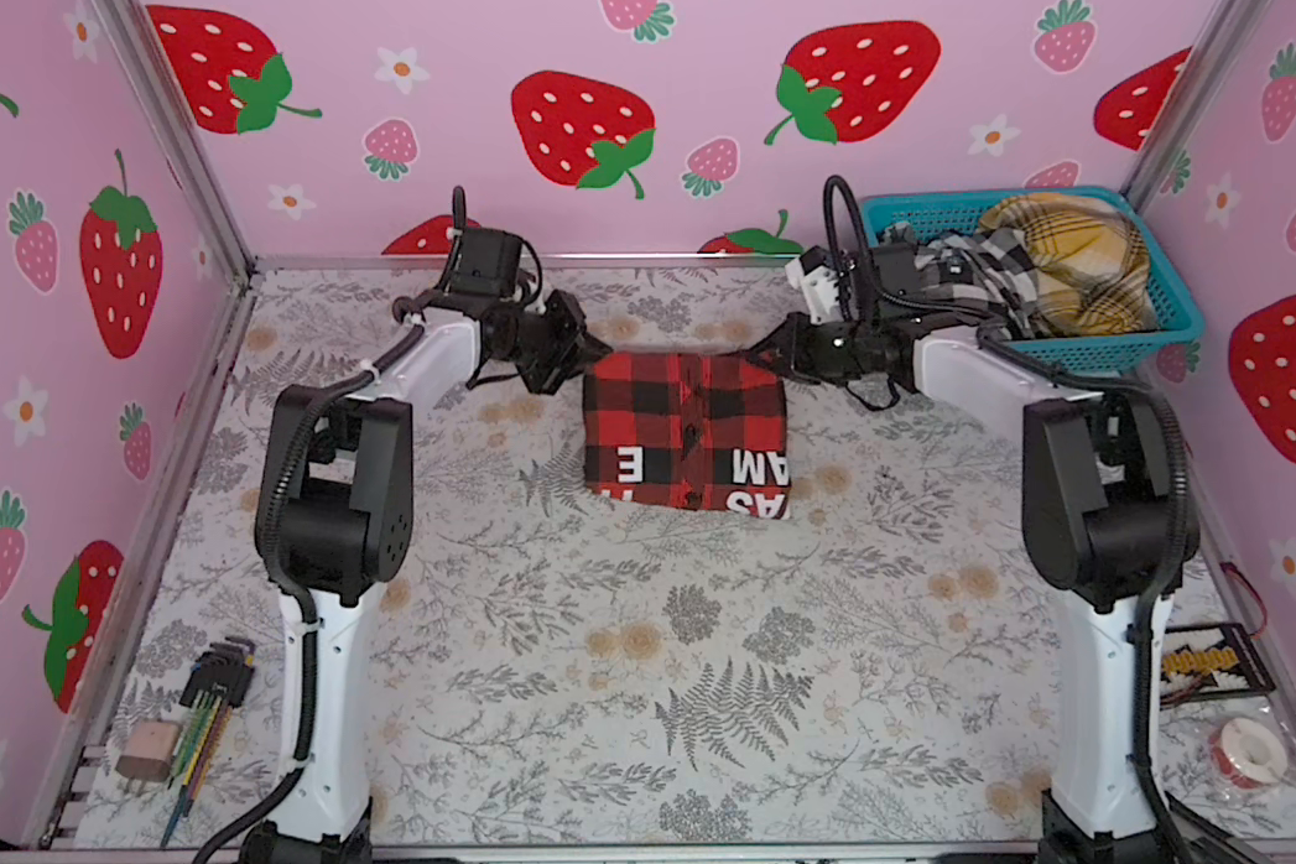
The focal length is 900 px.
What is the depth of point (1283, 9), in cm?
94.6
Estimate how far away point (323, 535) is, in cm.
60.2
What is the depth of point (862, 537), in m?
0.974
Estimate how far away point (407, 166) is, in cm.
115.8
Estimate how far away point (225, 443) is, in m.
1.053
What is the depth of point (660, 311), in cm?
118.0
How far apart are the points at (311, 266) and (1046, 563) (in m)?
0.991
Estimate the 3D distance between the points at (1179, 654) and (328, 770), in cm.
78.0
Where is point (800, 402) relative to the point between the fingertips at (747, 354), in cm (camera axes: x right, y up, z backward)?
7.1, -5.8, -5.4
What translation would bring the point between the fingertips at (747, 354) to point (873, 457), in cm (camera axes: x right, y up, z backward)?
14.6, -11.8, -0.6
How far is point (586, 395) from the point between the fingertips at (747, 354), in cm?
19.6
